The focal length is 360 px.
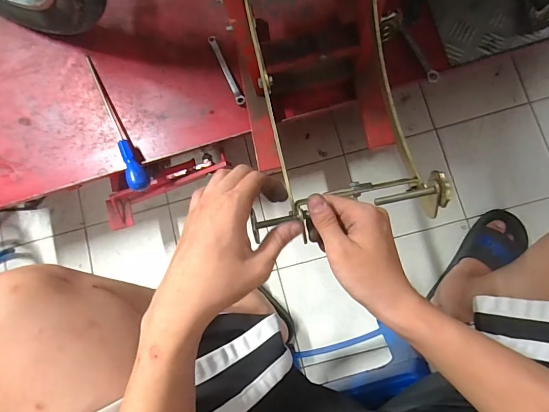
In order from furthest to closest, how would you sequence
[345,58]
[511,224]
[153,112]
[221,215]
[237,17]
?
[511,224] → [153,112] → [345,58] → [237,17] → [221,215]

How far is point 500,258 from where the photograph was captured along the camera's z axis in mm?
644

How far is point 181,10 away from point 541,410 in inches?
27.95

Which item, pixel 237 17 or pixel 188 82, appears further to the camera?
pixel 188 82

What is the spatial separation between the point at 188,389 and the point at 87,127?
0.517 metres

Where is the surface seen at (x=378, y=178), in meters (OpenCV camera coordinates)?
(0.215, -0.056, 0.734)

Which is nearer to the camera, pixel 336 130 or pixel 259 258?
pixel 259 258

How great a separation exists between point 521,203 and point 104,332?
30.37 inches

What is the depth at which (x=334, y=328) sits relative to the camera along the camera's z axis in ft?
2.366

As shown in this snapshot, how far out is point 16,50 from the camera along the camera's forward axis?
0.639 metres

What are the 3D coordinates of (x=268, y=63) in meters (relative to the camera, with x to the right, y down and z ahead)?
(-0.008, -0.210, 0.524)

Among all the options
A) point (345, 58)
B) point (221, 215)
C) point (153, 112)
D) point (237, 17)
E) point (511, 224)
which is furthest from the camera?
point (511, 224)

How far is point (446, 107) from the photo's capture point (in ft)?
2.421

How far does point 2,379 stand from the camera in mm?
276

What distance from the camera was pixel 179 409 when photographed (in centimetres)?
26.1

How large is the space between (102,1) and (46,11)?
0.438 ft

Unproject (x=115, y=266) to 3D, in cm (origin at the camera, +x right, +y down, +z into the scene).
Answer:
(-34.7, 13.2, 77.5)

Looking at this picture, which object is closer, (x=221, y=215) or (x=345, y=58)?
(x=221, y=215)

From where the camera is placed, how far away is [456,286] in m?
0.618

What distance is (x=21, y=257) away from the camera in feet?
2.578

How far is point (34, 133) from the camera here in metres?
0.632

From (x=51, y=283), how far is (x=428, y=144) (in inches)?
27.81

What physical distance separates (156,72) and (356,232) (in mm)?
500
